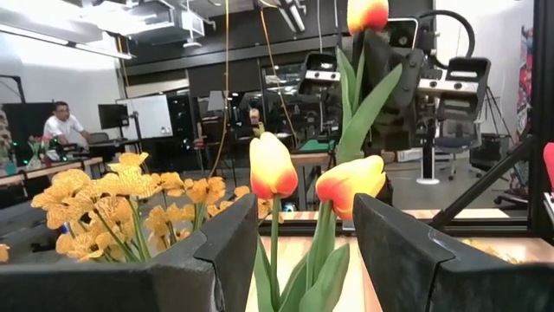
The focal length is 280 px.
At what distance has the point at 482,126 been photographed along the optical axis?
403.7 cm

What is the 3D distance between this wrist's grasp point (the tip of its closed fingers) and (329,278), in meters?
0.083

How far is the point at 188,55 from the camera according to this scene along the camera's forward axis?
4914mm

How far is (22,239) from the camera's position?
2.853 meters

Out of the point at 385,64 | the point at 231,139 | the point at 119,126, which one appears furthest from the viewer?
the point at 231,139

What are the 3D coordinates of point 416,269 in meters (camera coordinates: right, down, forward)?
(0.032, 0.026, 0.065)

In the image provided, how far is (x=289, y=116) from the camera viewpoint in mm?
4816

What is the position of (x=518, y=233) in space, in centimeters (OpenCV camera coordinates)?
(56.3, 17.6, 65.3)

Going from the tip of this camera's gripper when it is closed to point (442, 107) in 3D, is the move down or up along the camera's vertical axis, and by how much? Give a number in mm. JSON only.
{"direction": "up", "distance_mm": 68}

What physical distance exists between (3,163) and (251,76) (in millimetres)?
3397

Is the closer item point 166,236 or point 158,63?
point 166,236

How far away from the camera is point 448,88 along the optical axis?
0.260 meters

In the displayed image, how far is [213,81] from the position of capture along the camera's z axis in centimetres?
492.8

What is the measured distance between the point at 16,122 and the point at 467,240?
448.1cm

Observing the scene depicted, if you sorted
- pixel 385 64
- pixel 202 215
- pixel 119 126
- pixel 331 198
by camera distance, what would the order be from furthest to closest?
1. pixel 119 126
2. pixel 202 215
3. pixel 385 64
4. pixel 331 198

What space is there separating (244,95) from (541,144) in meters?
4.567

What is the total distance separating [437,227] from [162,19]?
14.471 ft

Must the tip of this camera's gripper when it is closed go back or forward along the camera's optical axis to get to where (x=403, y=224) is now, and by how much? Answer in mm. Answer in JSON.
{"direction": "back", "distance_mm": 32}

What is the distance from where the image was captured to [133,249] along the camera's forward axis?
228 mm

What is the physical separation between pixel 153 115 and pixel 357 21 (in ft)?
18.198

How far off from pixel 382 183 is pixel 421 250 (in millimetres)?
115

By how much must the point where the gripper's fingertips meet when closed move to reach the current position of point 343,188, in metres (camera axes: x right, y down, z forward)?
(0.028, -0.001, 0.058)

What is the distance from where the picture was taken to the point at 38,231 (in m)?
2.972

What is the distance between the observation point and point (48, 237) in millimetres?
3040

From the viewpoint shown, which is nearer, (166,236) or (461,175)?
(166,236)

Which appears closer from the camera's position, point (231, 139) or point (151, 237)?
point (151, 237)

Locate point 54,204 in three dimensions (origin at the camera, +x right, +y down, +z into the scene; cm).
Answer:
(-16.8, 3.4, 20.7)
